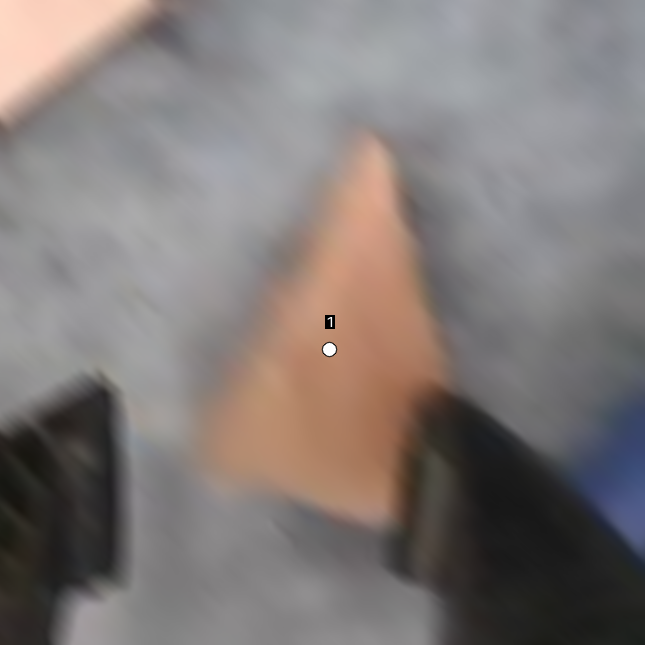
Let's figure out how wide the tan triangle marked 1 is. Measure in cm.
1.8 cm
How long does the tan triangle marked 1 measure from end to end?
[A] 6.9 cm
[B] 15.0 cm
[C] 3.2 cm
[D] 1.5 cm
[C] 3.2 cm
